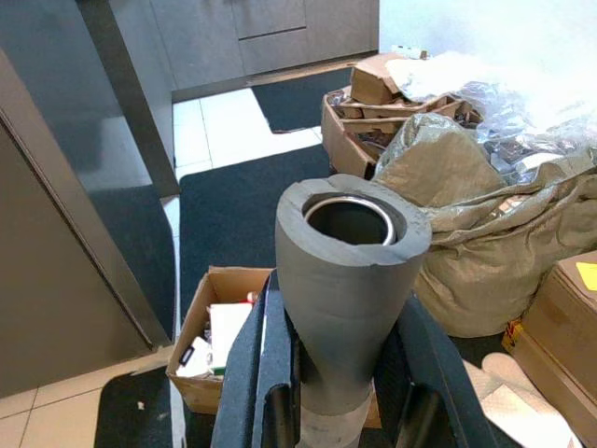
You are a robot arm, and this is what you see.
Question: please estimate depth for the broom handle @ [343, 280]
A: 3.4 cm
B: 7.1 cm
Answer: B: 7.1 cm

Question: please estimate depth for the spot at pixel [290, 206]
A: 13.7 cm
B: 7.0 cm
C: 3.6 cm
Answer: B: 7.0 cm

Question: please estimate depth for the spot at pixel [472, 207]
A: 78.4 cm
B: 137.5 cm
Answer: A: 78.4 cm

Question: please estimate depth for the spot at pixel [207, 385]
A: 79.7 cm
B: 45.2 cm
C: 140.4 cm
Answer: A: 79.7 cm

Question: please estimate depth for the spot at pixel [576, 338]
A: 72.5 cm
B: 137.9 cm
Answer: A: 72.5 cm

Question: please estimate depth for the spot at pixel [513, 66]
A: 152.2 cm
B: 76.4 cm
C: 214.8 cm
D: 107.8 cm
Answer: D: 107.8 cm

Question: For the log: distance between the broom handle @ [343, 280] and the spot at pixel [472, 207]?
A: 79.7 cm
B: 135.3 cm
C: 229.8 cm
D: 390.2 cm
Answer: A: 79.7 cm

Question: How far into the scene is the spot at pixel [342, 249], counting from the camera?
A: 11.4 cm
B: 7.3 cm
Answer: B: 7.3 cm

